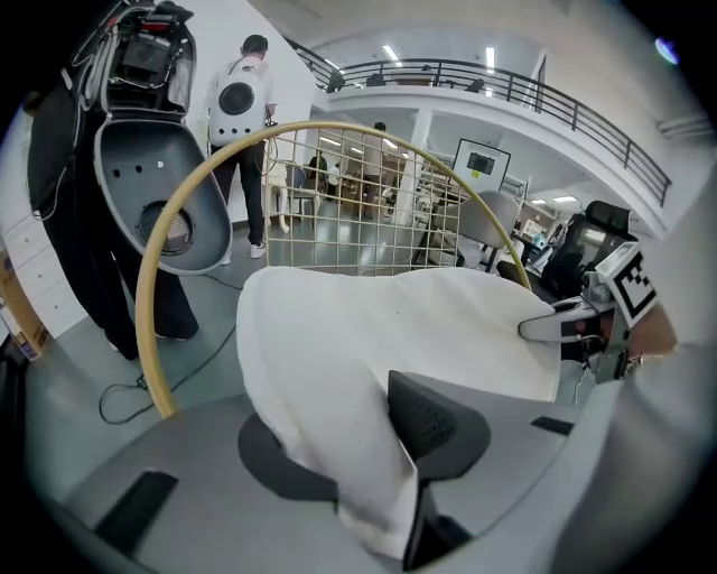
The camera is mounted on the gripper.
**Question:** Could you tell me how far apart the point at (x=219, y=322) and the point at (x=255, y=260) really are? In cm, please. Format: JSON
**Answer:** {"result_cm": 65}

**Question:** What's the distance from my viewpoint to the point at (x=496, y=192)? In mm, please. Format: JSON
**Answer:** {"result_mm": 593}

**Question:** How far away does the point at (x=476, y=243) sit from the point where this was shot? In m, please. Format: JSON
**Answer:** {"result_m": 0.92}

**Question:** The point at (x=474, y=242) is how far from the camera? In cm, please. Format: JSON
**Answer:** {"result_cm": 91}

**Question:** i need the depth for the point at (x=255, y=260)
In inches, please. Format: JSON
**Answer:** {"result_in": 47}

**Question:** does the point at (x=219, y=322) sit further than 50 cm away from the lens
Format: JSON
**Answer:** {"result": true}

